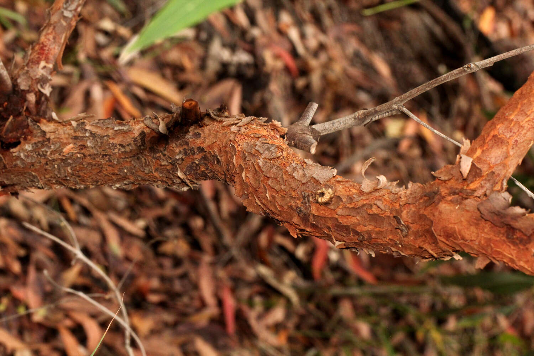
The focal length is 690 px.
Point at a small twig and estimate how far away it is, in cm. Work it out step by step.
Location: (427, 125)
Edges: (397, 106), (460, 147)
Size in pixels = sqrt((460 - 397)^2 + (147 - 106)^2) = 75 px
Actual size ≈ 5.0 cm
Depth = focal length * actual size / size in pixels = 690 * 5.0 / 75 = 46.0 cm
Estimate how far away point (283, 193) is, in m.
0.454
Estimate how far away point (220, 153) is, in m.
0.483
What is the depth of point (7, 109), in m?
0.535
